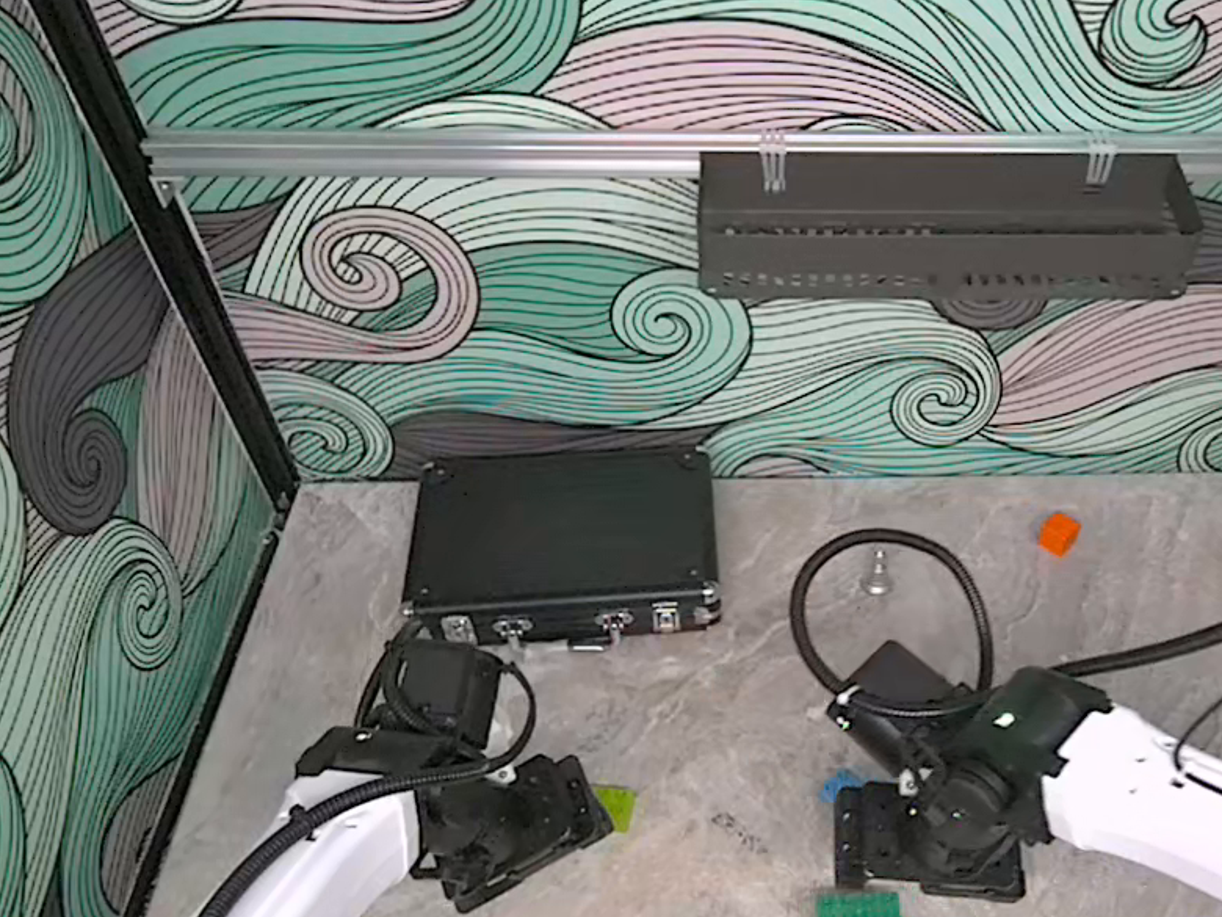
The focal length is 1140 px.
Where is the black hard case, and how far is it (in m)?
(641, 549), 1.105 m
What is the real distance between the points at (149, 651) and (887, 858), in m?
0.708
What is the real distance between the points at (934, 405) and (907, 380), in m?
0.049
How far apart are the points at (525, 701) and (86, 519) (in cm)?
45.3
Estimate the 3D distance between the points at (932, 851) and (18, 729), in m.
0.686
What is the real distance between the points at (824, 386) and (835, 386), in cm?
1.2
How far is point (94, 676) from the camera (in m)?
0.944
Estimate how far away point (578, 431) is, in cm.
123.9
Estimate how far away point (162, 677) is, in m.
1.046
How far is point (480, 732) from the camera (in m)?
0.724
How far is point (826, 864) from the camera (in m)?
0.956
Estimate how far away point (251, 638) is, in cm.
111.2
